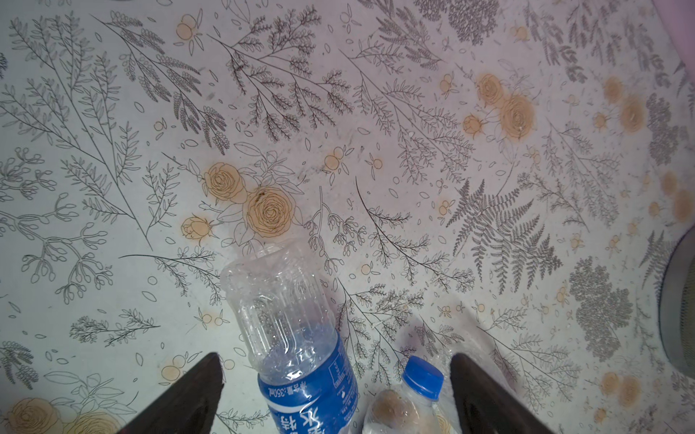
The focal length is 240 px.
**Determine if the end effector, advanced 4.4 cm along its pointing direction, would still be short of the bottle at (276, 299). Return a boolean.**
true

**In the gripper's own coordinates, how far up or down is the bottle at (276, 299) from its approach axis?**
down by 5.5 cm

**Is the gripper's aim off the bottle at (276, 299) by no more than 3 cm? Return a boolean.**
false

